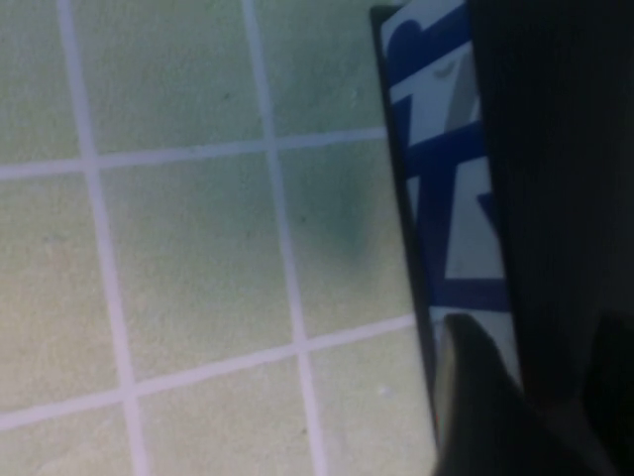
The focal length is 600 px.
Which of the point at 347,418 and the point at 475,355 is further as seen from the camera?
the point at 347,418

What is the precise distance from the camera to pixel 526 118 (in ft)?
0.432

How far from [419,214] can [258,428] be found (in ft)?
0.209

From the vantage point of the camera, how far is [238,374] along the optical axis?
0.136 m

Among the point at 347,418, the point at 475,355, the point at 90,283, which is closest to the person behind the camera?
the point at 475,355

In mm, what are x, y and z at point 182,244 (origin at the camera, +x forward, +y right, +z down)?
(132, -29, -1)

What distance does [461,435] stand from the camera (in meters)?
0.075

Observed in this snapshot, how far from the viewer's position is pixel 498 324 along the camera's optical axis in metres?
0.129

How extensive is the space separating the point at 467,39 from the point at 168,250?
0.254 feet

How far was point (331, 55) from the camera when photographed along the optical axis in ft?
0.483

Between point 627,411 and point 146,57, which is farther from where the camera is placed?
point 146,57

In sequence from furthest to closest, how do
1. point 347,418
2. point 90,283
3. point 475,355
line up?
point 347,418, point 90,283, point 475,355

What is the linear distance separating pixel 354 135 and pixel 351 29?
2.6 centimetres

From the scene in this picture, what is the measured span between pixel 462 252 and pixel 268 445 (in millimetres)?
62

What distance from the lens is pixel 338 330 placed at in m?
0.146

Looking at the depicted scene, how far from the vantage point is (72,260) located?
12.4cm

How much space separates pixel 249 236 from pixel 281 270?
11mm

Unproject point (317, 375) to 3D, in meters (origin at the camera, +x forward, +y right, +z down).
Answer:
(0.144, 0.001, 0.030)

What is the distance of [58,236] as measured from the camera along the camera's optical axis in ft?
0.403

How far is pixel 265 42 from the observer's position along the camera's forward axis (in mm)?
141

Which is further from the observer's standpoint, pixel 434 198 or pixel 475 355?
pixel 434 198

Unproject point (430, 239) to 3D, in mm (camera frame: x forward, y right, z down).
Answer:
(146, 28, -3)
